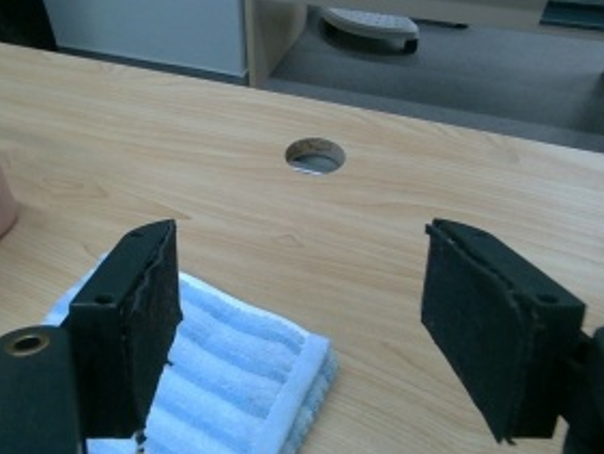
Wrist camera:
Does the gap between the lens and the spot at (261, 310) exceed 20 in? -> No
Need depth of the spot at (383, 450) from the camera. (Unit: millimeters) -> I'd estimate 227 mm.
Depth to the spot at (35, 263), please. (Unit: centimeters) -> Around 29.7 cm.
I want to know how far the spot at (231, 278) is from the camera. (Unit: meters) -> About 0.295 m from the camera.
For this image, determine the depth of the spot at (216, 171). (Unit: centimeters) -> Roughly 37.0 cm.
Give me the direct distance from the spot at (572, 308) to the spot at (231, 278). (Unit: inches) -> I get 9.5 in.
